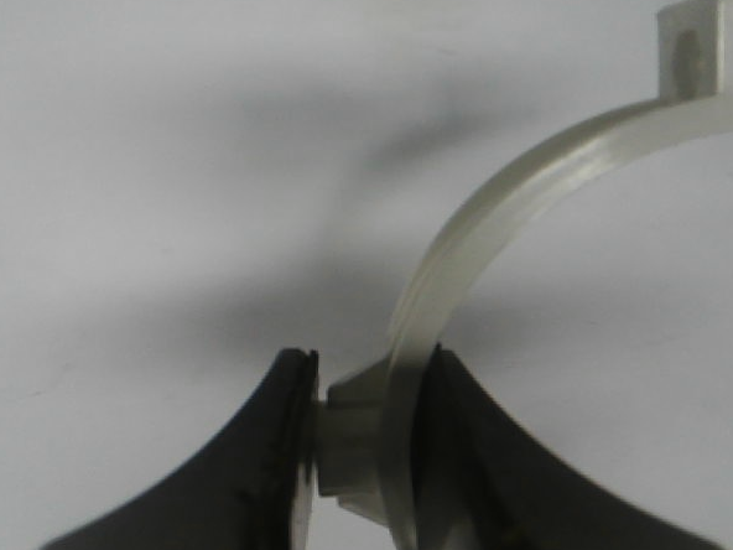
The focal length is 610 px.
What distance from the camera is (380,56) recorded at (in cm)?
20.0

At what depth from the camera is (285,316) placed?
21.0cm

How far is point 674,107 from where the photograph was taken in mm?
104

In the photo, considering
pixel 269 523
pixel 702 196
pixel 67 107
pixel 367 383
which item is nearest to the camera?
pixel 269 523

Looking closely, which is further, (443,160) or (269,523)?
(443,160)

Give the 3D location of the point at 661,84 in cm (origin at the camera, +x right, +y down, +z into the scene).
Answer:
(5.6, -3.6, 11.5)

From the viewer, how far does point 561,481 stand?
0.077 meters

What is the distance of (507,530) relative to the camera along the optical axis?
0.066 metres

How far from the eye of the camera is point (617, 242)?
0.222 m

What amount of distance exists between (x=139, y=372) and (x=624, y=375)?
17.5 cm

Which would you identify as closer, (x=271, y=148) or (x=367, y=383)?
(x=367, y=383)

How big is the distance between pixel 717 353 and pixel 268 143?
185 millimetres

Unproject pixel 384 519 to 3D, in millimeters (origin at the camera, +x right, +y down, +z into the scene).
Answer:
(4, 50, 128)

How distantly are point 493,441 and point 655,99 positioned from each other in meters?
0.072

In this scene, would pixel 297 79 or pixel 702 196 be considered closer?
pixel 297 79

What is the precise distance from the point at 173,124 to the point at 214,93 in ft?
0.054

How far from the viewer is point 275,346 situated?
0.211 metres

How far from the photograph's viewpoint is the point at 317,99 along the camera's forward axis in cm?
20.0

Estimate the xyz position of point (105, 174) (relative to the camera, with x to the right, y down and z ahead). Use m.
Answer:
(-0.084, -0.032, 0.194)

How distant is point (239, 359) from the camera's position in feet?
0.690

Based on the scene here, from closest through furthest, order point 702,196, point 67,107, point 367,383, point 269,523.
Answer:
1. point 269,523
2. point 367,383
3. point 67,107
4. point 702,196

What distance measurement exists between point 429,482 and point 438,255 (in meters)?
0.040
